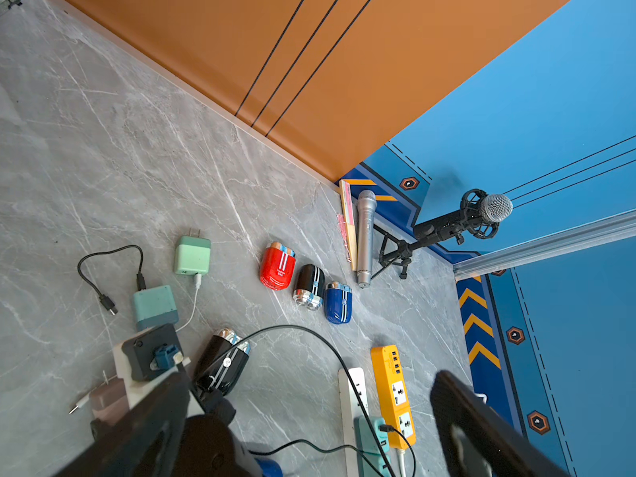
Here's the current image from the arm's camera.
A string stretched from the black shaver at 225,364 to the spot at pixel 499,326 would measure 0.833 m.
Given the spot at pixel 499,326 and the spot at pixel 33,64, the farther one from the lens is the spot at pixel 499,326.
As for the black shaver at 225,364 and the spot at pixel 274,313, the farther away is the spot at pixel 274,313.
